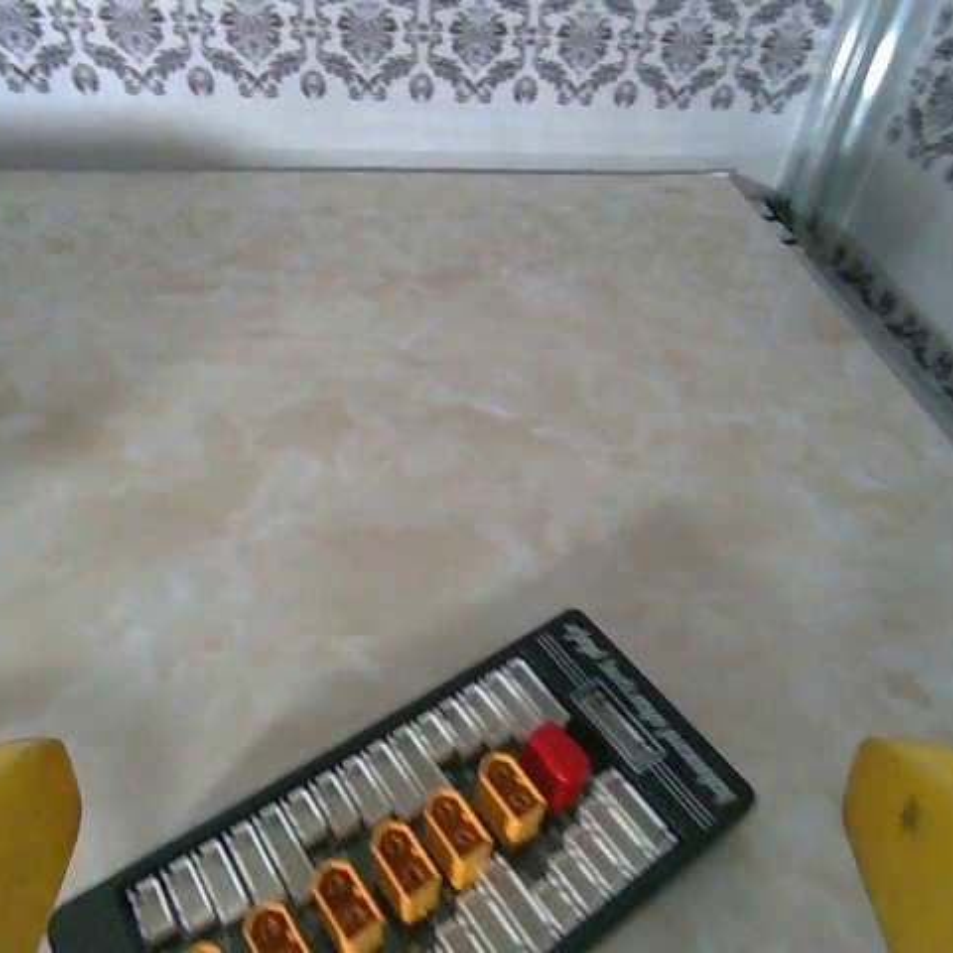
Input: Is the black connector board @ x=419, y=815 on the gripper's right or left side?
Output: Left.
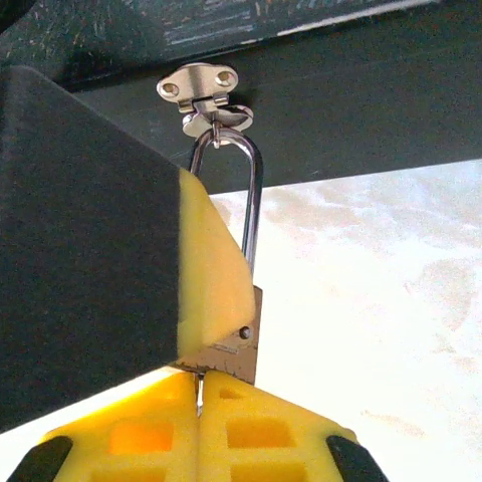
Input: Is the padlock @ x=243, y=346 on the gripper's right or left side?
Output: Right.
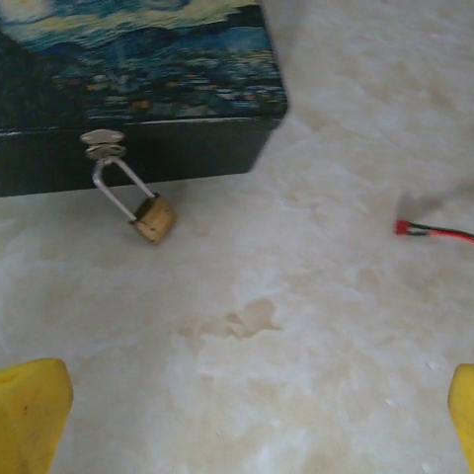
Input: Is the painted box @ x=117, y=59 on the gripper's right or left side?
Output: Left.
